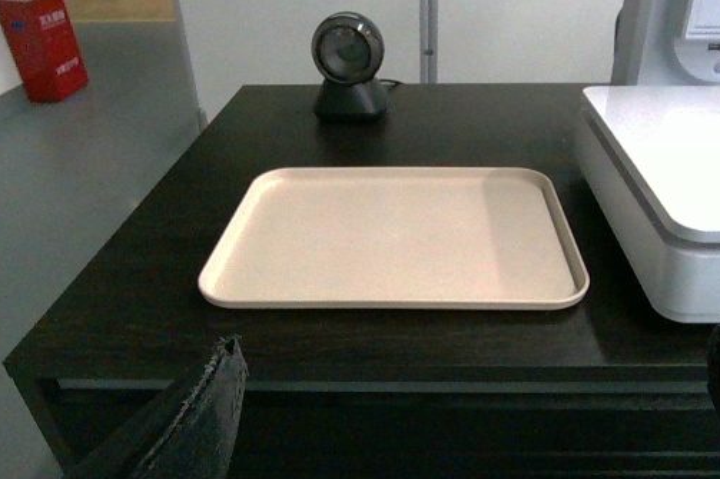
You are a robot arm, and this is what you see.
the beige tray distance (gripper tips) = 41 centimetres
